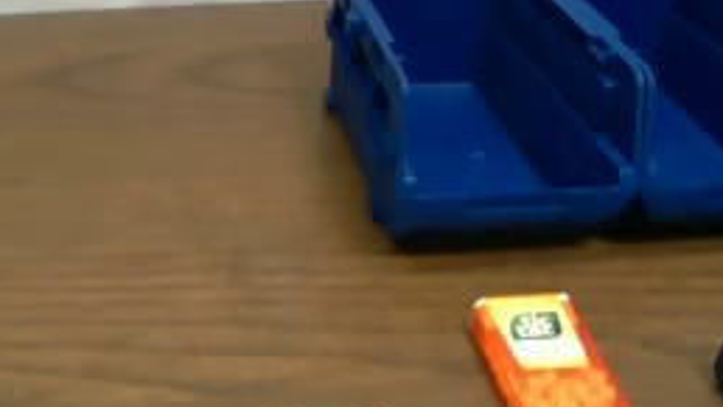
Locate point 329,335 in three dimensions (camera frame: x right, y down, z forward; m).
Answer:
(-0.014, 0.050, 0.358)

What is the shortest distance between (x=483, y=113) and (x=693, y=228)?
119 millimetres

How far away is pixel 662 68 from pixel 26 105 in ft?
1.155

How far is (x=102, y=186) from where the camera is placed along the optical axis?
0.424m

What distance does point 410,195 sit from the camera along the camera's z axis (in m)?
0.381

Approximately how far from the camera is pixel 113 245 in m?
0.389

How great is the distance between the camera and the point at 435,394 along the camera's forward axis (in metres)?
0.340

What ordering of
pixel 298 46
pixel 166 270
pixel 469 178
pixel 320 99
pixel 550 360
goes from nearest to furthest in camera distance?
pixel 550 360 < pixel 166 270 < pixel 469 178 < pixel 320 99 < pixel 298 46

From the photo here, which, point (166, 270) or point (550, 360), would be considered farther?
point (166, 270)

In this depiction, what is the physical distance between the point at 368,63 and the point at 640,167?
4.58 inches

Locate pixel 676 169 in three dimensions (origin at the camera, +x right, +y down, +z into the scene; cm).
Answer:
(14.7, -1.7, 47.5)

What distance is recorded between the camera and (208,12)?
601mm

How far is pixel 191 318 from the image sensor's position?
1.171ft

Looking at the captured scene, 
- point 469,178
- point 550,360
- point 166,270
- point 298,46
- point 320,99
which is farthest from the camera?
point 298,46

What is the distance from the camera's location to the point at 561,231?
41.8 centimetres

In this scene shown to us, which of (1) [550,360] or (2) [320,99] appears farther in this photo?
(2) [320,99]

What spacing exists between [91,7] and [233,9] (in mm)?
98

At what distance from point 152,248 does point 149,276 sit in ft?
0.060

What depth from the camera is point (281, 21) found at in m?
0.595

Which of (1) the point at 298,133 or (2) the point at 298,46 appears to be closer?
(1) the point at 298,133

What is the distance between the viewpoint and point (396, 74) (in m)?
0.379

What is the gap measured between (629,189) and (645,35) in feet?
0.598

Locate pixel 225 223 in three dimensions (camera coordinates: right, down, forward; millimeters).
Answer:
(-62, 9, 411)
